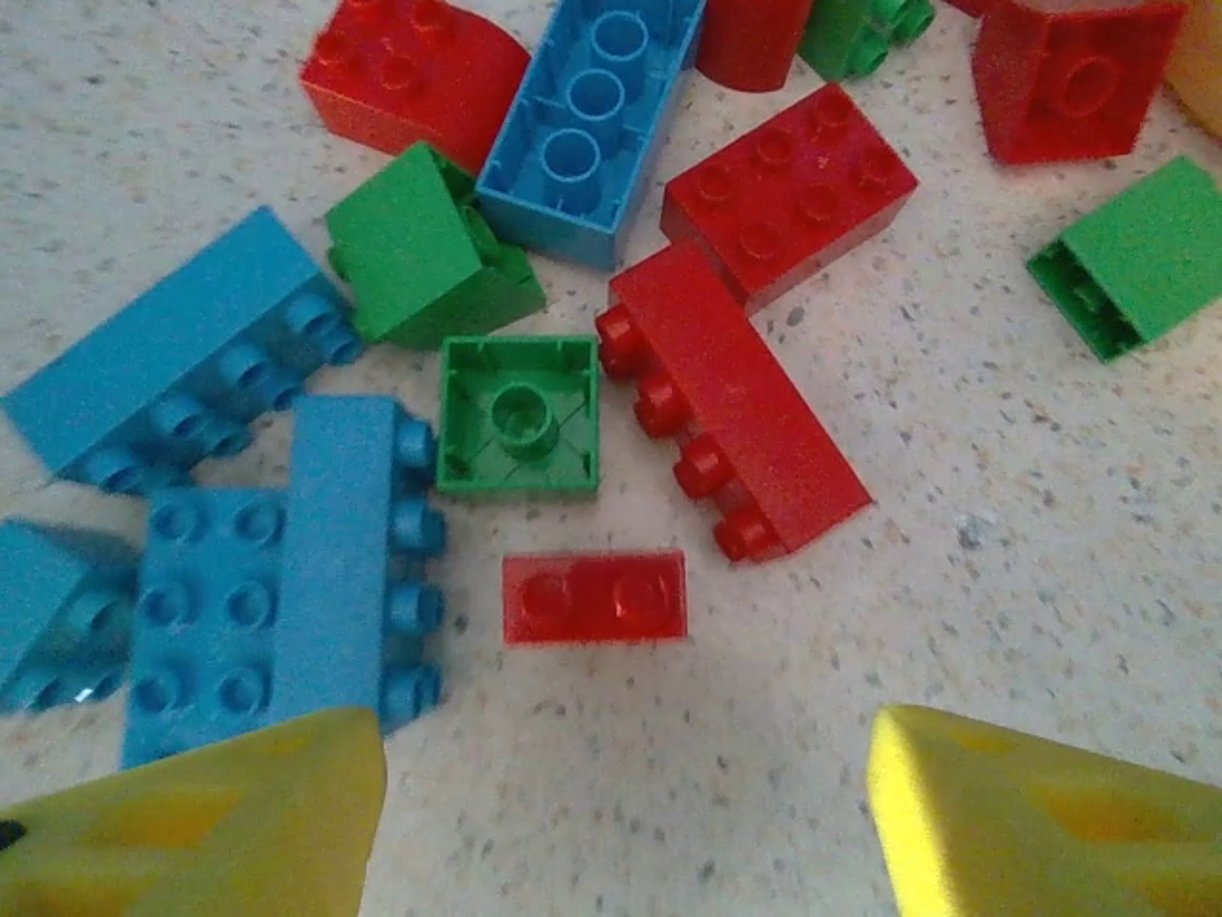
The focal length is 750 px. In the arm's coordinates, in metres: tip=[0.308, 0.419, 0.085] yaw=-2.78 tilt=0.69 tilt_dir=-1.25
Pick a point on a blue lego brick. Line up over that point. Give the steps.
Blue lego brick: at (159, 392)
Where the gripper would land: (614, 701)
Offset right in the picture ≈ -0.086 m
Offset up in the picture ≈ 0.059 m
Picture right, in the arm's axes = (cos(yaw), sin(yaw)) = (cos(-2.78), sin(-2.78)) = (-0.935, -0.354)
Picture up, in the arm's axes = (-sin(yaw), cos(yaw)) = (0.354, -0.935)
Move = offset right × picture right + offset up × picture up = -0.086 × (-0.935, -0.354) + 0.059 × (0.354, -0.935) = (0.101, -0.025) m
Target = tip + move = (0.308, 0.419) + (0.101, -0.025) = (0.409, 0.394) m
Distance to move = √(0.101² + (-0.025)²) = 0.104 m
Already lined up (within 0.02 m)? 0.104 ≥ 0.02, so no
